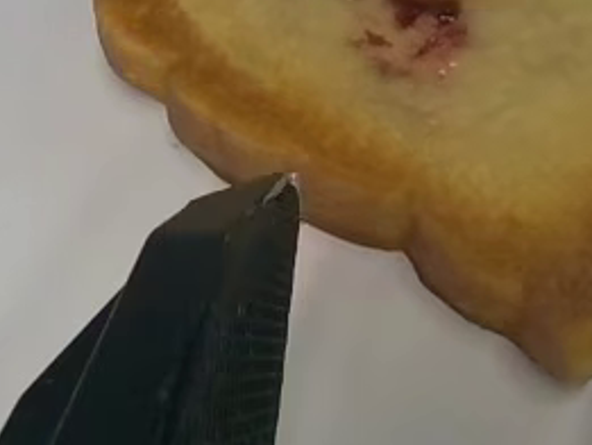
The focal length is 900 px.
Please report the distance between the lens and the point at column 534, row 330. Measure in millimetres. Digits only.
139

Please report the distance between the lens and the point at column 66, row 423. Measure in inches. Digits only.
2.7

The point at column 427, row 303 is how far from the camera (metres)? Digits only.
0.161

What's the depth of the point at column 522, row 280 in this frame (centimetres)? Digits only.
13.9

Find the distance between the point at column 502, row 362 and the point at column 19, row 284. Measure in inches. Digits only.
3.5

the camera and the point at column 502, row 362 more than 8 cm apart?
Yes

